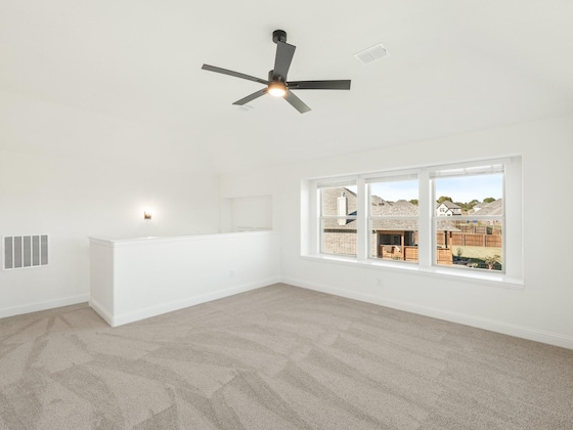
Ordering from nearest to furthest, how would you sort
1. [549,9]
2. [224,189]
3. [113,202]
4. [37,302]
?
1. [549,9]
2. [37,302]
3. [113,202]
4. [224,189]

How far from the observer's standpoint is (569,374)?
2517 mm

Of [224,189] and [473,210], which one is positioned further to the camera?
[224,189]

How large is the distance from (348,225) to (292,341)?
9.13ft

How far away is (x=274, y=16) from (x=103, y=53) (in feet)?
5.82

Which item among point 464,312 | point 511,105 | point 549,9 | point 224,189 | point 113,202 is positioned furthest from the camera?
point 224,189

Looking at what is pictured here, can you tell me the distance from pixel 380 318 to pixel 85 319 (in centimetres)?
399

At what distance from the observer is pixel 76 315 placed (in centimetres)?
417

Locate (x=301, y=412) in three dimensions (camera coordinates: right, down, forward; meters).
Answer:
(0.11, 1.43, 2.10)

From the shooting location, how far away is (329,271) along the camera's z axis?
5162 mm

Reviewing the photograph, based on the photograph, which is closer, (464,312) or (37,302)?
(464,312)

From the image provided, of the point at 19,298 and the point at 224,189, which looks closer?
the point at 19,298

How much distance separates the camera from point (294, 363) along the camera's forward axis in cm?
277

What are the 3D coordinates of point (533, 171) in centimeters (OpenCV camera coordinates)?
(277, -49, 320)

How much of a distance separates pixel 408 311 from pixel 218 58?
4.05 m

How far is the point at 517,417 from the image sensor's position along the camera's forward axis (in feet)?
6.60

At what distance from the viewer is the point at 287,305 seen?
14.8 feet

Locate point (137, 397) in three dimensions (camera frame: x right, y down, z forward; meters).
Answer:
(-1.16, 1.42, 2.28)

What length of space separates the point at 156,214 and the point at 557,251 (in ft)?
20.3

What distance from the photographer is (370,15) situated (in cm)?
230

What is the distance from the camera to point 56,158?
15.3ft

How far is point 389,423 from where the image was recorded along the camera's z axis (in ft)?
6.47

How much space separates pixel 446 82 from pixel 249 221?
4.78 m
